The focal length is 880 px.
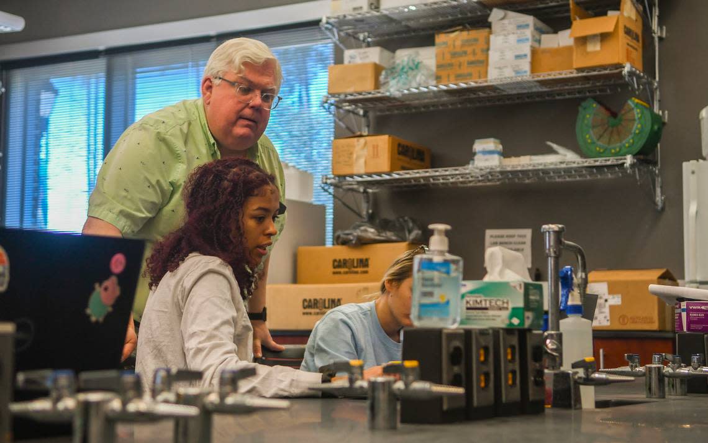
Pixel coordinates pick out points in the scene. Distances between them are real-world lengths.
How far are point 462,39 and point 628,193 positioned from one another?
1103mm

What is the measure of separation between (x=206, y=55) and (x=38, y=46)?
4.48 feet

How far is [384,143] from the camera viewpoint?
4383mm

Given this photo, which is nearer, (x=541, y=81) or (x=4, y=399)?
(x=4, y=399)

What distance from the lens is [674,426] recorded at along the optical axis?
133 centimetres

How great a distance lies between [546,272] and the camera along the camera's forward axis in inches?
170

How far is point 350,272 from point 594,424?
311 cm

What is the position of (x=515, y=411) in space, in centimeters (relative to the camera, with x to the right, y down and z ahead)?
(25, 30, 138)

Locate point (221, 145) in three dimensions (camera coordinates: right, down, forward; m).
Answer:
(-0.40, -0.23, 2.62)

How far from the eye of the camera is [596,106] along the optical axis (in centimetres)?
412

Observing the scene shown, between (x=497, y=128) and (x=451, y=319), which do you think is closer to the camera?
(x=451, y=319)

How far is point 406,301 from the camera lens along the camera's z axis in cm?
233

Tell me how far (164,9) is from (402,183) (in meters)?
2.16

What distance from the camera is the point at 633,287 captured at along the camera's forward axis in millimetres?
3715

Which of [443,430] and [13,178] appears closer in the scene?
[443,430]

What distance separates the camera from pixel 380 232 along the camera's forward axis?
4.41 m

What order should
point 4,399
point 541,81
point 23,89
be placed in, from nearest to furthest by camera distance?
1. point 4,399
2. point 541,81
3. point 23,89

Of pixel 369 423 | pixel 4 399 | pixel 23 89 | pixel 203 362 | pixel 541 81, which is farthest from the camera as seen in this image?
pixel 23 89

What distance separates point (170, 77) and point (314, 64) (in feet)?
3.39

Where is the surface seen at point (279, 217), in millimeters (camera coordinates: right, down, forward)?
(-251, -15, 2945)

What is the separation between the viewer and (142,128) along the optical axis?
8.02ft

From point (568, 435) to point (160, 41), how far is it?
5034 millimetres

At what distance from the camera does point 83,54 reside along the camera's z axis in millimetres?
6016
